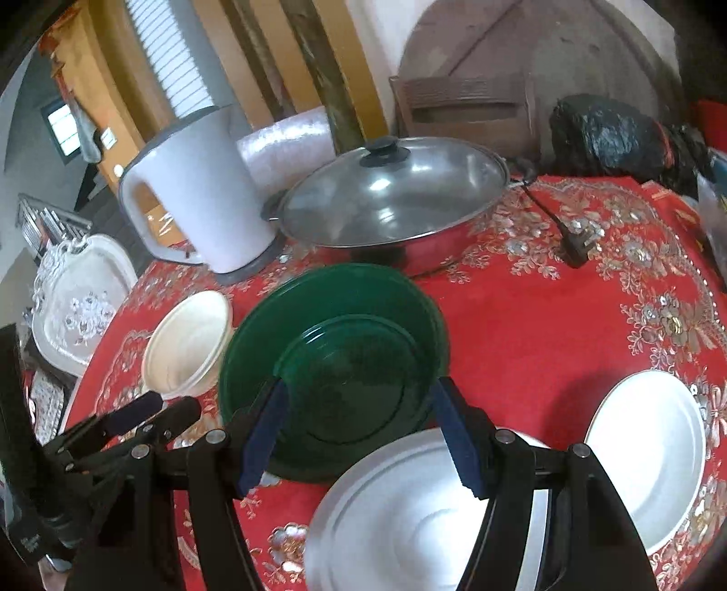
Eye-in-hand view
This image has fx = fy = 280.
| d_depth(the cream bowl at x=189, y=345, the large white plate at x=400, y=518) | 19.3 cm. |
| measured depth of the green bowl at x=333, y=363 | 25.3 cm. |
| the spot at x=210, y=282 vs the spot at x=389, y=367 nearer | The spot at x=389, y=367. |
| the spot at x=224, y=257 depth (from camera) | 36.6 cm. |
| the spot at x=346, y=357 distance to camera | 25.4 cm. |
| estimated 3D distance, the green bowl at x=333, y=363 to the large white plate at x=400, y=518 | 15.1 cm. |
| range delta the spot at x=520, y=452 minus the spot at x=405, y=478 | -6.4 cm. |
